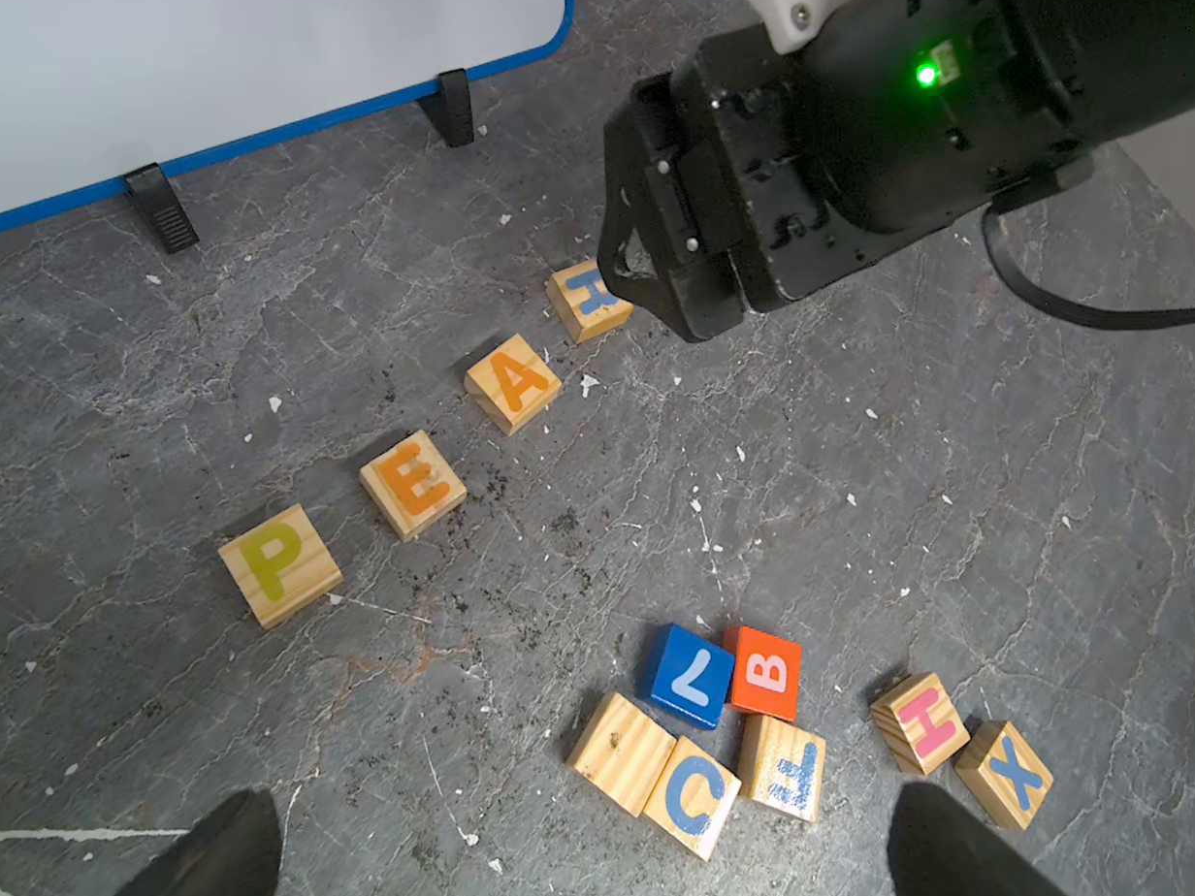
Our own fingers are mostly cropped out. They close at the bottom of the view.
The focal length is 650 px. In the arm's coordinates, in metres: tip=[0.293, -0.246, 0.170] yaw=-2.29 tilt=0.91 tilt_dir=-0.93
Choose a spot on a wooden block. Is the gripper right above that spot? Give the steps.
Wooden block: pixel (280, 561)
Going straight down, the gripper lands at: (472, 797)
Offset right in the image ≈ -0.073 m
Offset up in the image ≈ 0.071 m
Image right, in the arm's axes = (cos(yaw), sin(yaw)) = (cos(-2.29), sin(-2.29)) = (-0.659, -0.752)
Image up, in the arm's axes = (-sin(yaw), cos(yaw)) = (0.752, -0.659)
Move = offset right × image right + offset up × image up = -0.073 × (-0.659, -0.752) + 0.071 × (0.752, -0.659) = (0.101, 0.008) m
Goal = tip + move = (0.293, -0.246) + (0.101, 0.008) = (0.394, -0.238) m
Distance to move = √(0.101² + 0.008²) = 0.101 m
Lined up (within 0.02 m)? 0.101 ≥ 0.02, so no
